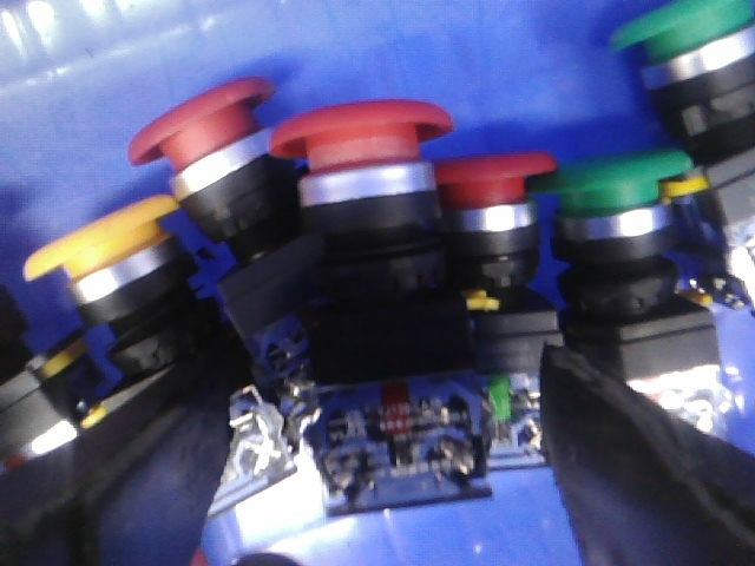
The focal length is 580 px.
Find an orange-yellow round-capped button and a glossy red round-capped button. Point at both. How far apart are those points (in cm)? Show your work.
Orange-yellow round-capped button: at (132, 229), depth ≈ 13.2 cm
Glossy red round-capped button: at (216, 118), depth ≈ 13.0 cm
Difference across the image ≈ 3.1 cm
Depth difference = 13.2 - 13.0 = 0.2 cm
Straight-line distance = √(difference across the image² + depth difference²) = √(3.1² + 0.2²) = 3.1 cm
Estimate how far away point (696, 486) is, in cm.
6.7
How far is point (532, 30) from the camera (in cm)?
15.9
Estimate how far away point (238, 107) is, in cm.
13.1
